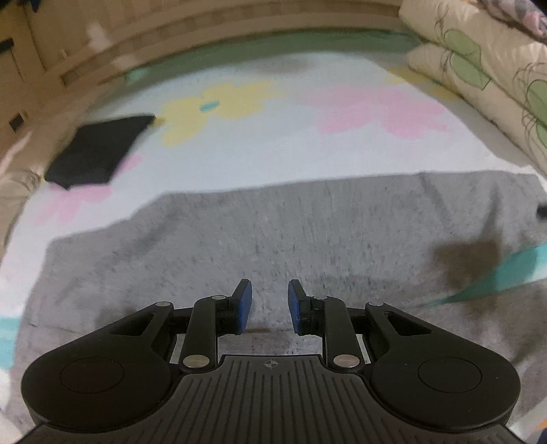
Question: Relative to the camera, is the spot at pixel (x=112, y=185) nearer than the spot at pixel (x=290, y=191)? Write 1 for yes and 0 for no.
Answer: 0

Question: How far is the spot at pixel (x=112, y=185) away from the spot at pixel (x=316, y=278)? A rough figure will do.
Answer: Approximately 38 cm.

Question: Guess how far the spot at pixel (x=316, y=278) is from the lens. A rough figure will do.
Answer: Approximately 24 cm.

Question: Which is the more faraway one, the spot at pixel (x=137, y=301) or the spot at pixel (x=397, y=325)?
Answer: The spot at pixel (x=137, y=301).

Question: How far is the spot at pixel (x=210, y=145) from me, looking through this camera? A rough figure will do.
Answer: Approximately 41 cm.

Question: Say the depth of the spot at pixel (x=234, y=95). A rough figure will do.
Answer: Approximately 54 cm.

Question: Let me check the distance from the spot at pixel (x=137, y=301) to the spot at pixel (x=234, y=95). A rough figure will do.
Answer: Approximately 51 cm.

Question: What's the length of the vector from the spot at pixel (x=290, y=191) to the spot at pixel (x=210, y=145)? A rough figure will do.
Answer: Approximately 19 cm.

